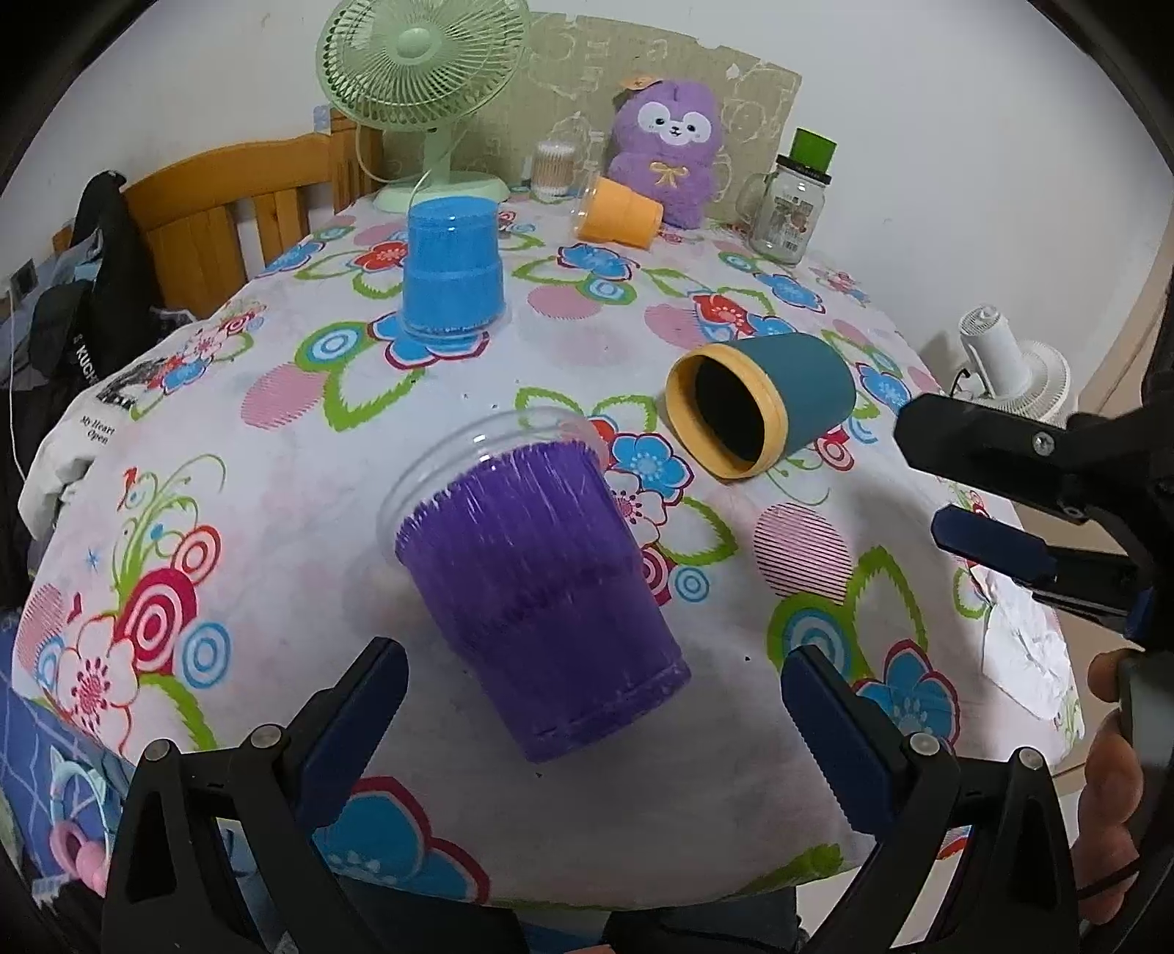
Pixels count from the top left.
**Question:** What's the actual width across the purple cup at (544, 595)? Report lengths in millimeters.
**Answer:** Looks like 58 mm.

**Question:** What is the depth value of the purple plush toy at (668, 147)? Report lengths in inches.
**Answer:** Its depth is about 15.9 in.

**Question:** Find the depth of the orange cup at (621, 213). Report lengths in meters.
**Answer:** 0.358 m from the camera.

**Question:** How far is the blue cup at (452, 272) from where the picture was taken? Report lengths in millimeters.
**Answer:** Estimated at 220 mm.

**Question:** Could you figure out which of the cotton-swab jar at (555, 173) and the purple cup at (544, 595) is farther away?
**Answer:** That's the cotton-swab jar.

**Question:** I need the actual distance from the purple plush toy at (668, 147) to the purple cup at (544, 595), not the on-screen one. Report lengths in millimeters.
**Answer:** Straight line: 555 mm.

